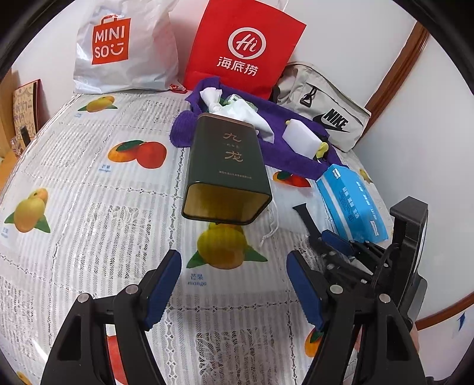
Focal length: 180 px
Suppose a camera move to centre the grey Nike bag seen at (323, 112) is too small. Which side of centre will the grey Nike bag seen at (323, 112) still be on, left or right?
right
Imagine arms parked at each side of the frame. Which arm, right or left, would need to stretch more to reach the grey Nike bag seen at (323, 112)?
left
